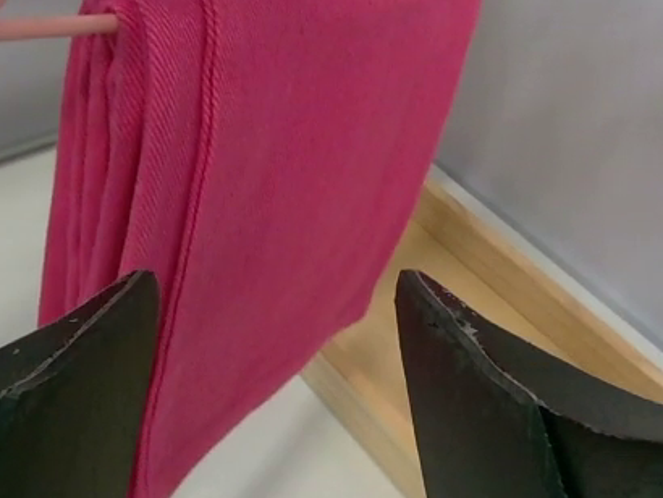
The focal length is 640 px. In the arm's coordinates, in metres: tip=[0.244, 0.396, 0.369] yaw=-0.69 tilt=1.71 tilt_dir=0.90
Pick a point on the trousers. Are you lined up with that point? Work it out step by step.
Trousers: at (259, 162)
Where the gripper would land if it went straight down: below the image
Error right in the image ≈ -0.002 m
Error up in the image ≈ 0.071 m
Image right, in the arm's axes = (cos(yaw), sin(yaw)) = (cos(-0.69), sin(-0.69)) = (0.771, -0.637)
Image up, in the arm's axes = (-sin(yaw), cos(yaw)) = (0.637, 0.771)
Move = error right * image right + error up * image up = -0.002 * (0.771, -0.637) + 0.071 * (0.637, 0.771) = (0.044, 0.056) m
Goal = tip + move = (0.244, 0.396) + (0.044, 0.056) = (0.288, 0.452) m
Distance to move = sqrt(0.044^2 + 0.056^2) = 0.071 m
Lined up (within 0.02 m)? 0.071 >= 0.02, so no
